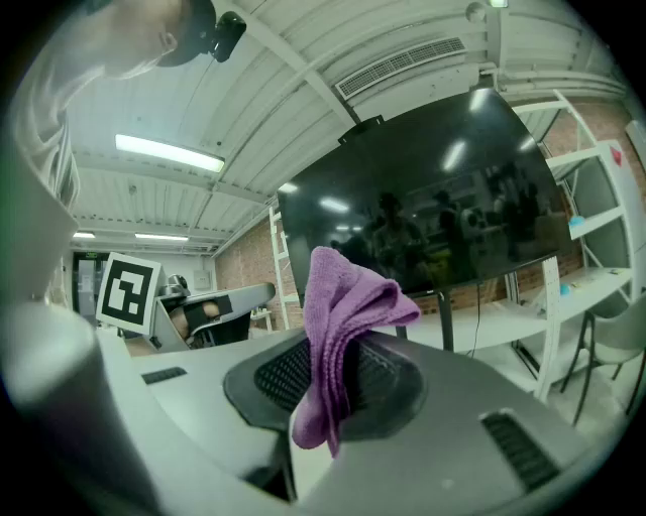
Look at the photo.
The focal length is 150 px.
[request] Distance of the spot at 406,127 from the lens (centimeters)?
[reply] The depth is 45.2cm.
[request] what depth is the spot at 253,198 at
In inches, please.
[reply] 99.5in.
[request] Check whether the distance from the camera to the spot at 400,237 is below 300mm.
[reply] No.
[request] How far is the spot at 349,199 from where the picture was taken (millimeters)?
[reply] Its depth is about 605mm.
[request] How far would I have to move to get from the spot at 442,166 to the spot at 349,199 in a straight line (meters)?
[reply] It's about 0.372m.
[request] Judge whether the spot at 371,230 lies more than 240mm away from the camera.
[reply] Yes.
